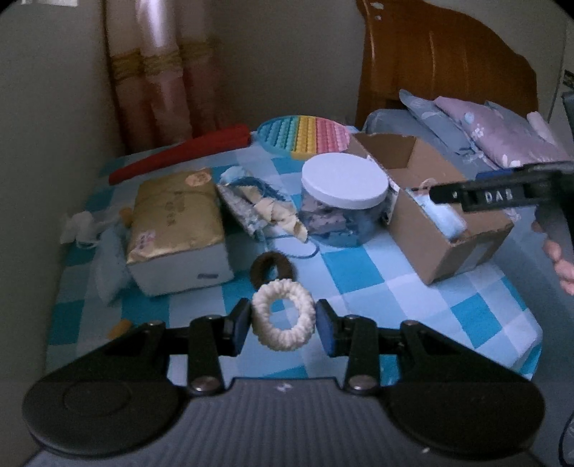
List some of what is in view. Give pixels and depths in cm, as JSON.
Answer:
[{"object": "brown scrunchie", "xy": [273, 268], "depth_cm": 27.2}, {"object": "white lid", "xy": [344, 199], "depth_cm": 24.9}, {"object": "rainbow pop mat", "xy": [305, 133], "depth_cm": 49.2}, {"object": "red bar", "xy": [183, 151], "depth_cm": 43.1}, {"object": "mask", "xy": [440, 216], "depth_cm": 27.2}, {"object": "gold-wrapped package", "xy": [176, 223], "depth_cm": 23.2}]

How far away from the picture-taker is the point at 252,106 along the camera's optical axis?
1073 mm

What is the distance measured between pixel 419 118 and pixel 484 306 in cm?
95.2

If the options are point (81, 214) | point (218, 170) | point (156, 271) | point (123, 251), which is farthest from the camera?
point (218, 170)

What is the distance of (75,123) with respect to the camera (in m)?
0.31

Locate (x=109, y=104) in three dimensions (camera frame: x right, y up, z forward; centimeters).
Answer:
(-39.8, 30.8, 45.4)

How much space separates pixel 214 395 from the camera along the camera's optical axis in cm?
5.5

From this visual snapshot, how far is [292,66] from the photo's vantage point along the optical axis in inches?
38.41

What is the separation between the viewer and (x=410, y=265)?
278 millimetres

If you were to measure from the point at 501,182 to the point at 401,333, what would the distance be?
13.6cm

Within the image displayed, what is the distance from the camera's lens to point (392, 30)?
81.7cm

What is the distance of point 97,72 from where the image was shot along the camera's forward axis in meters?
0.36

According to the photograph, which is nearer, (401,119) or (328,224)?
(328,224)

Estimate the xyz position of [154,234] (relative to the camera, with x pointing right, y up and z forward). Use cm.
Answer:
(-11.8, 0.6, 22.1)

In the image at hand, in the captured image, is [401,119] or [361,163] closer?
[361,163]

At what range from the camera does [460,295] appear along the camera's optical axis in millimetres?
247

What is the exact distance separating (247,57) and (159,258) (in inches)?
40.99

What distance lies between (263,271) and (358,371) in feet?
0.66
